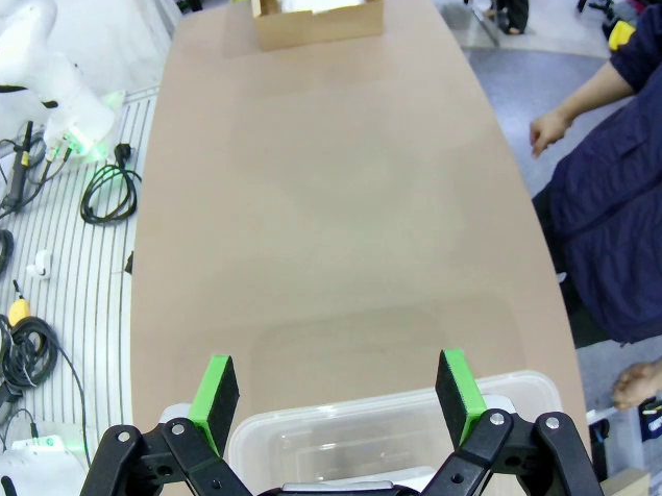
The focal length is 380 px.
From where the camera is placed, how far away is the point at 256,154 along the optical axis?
1.879 ft

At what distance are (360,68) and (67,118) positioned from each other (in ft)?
2.170

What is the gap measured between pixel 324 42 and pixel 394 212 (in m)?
0.400

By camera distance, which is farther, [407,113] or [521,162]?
[521,162]

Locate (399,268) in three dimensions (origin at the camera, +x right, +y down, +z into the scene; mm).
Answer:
(89, 26, 485)

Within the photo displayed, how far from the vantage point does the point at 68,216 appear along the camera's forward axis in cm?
72.2

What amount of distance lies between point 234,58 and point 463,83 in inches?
17.32

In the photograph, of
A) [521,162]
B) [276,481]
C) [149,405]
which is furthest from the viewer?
[521,162]

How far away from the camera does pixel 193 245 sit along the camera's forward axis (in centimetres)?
52.0

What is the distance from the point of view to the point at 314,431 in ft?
1.359

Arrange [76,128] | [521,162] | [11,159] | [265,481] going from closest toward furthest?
[265,481], [76,128], [11,159], [521,162]

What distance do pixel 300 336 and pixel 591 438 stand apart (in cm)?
127.7

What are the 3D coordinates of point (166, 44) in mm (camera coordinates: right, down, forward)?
(-917, -1142, 1775)

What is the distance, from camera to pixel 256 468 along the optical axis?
352mm

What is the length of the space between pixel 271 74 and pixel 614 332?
790mm

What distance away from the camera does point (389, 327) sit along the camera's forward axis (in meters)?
0.456

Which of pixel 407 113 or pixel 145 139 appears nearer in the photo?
pixel 407 113

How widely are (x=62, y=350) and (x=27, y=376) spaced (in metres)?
0.115

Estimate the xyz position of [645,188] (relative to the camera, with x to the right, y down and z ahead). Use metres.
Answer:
(0.458, -0.090, 0.412)

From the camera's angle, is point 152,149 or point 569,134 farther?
point 569,134

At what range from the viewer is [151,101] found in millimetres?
833

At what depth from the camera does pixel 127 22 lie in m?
1.438

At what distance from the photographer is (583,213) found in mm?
545
